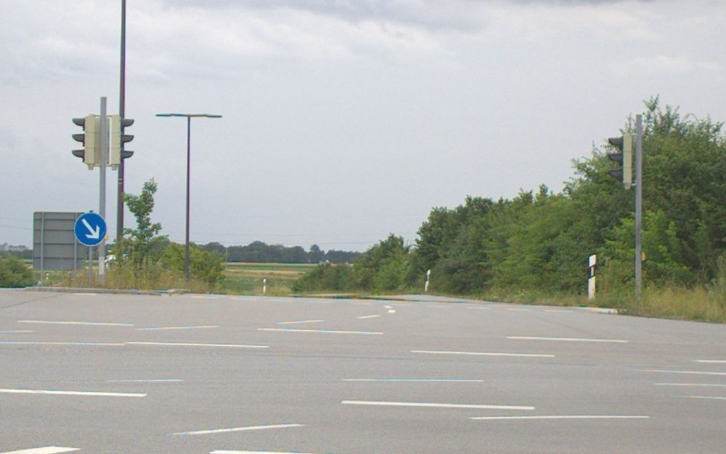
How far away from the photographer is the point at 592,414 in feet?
58.3

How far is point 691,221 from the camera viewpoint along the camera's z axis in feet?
159

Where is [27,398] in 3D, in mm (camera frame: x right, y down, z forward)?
(-2525, 1281, 17447)

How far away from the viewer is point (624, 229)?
5453cm

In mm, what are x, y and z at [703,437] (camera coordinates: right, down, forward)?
(2341, 1437, 16154)

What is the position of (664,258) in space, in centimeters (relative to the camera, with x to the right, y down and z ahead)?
(564, 58, 4400)

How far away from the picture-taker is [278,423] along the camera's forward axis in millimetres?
16223

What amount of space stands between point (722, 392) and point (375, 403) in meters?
3.62

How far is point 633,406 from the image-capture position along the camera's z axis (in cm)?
1841

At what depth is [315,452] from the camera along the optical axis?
14475 millimetres

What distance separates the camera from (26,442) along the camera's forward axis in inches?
564

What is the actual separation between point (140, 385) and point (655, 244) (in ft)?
103

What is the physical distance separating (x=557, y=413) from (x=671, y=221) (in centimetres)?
3157

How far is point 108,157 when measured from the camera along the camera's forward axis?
43.7 metres

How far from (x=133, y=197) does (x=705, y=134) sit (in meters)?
23.1

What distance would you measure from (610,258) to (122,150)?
51.4 feet

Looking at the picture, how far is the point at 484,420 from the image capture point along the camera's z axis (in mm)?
16921
